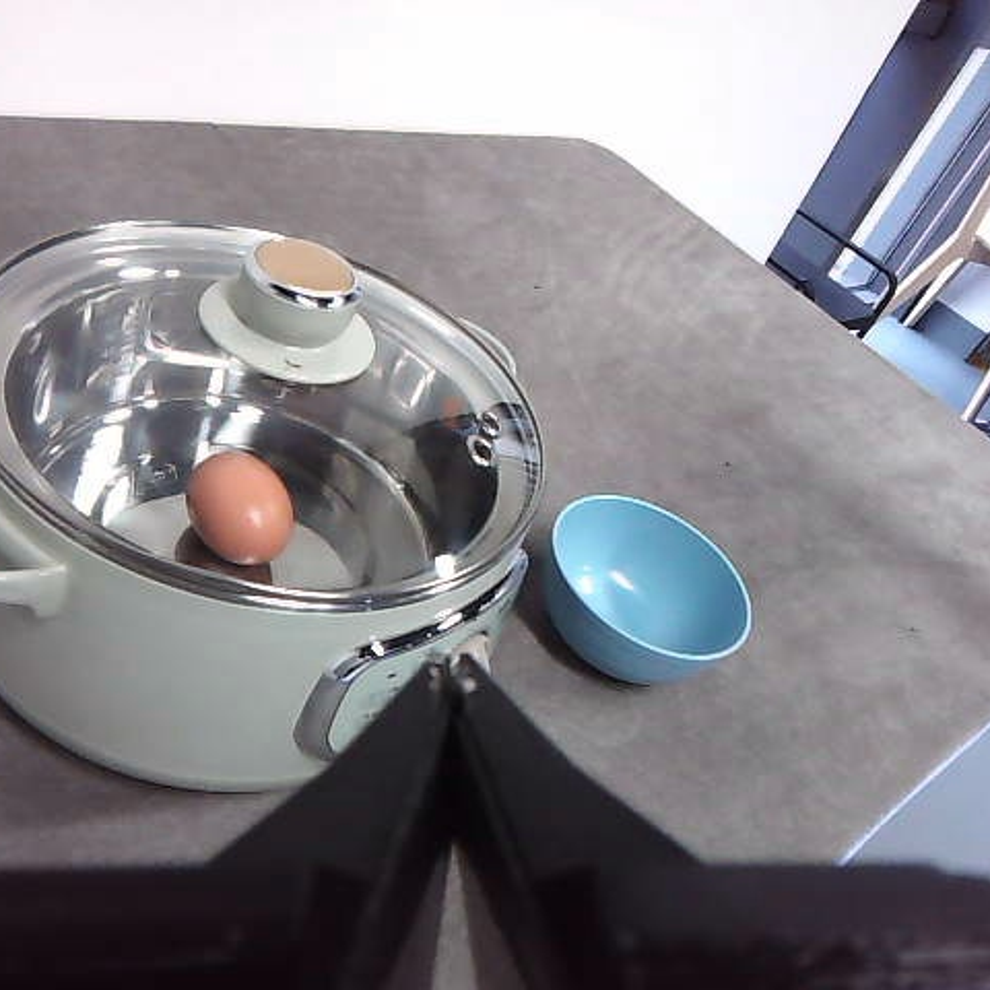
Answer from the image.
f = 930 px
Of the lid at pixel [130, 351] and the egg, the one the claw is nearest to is the egg.
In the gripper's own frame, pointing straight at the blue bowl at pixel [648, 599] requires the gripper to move down.
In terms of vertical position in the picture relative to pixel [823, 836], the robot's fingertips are further up.
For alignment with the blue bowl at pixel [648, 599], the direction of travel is right.
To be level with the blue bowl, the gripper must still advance 37.7 centimetres.
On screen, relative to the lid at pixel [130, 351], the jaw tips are lower.
